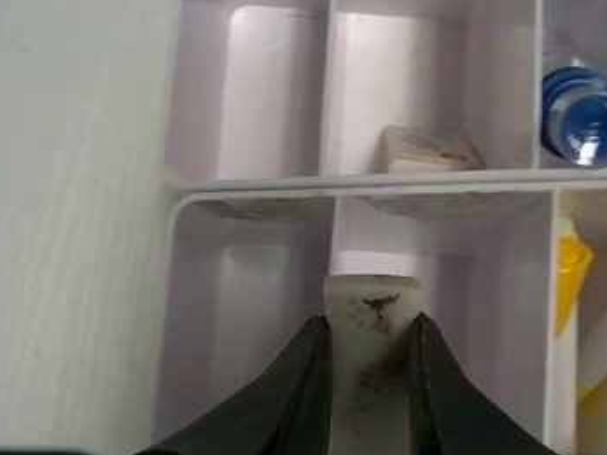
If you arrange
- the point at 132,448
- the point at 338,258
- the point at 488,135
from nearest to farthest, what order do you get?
the point at 338,258
the point at 488,135
the point at 132,448

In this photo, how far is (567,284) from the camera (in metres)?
0.16

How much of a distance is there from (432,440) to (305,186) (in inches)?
4.16

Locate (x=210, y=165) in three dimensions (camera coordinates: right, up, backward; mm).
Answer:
(-34, 23, -266)

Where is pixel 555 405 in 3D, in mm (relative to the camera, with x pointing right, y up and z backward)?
(59, -42, -153)

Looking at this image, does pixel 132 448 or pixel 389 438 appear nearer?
pixel 389 438

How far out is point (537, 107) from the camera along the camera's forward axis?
154 mm

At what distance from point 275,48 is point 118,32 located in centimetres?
6.3

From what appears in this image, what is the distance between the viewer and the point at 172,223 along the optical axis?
200 mm

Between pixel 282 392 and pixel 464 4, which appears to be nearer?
pixel 282 392

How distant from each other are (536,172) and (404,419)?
0.06 meters

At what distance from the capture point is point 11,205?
0.912 feet

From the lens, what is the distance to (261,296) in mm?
262

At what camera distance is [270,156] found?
10.67 inches

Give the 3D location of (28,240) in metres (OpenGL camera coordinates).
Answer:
(-0.103, -0.005, -0.275)

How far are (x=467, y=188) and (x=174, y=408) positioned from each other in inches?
6.04

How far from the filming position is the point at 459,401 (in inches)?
3.71

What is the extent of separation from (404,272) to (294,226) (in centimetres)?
5.2

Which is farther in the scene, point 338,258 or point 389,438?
point 338,258

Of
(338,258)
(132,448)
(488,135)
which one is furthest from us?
(132,448)

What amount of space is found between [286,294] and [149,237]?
0.188 feet

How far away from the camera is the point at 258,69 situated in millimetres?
277

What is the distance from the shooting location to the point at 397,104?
0.27 meters
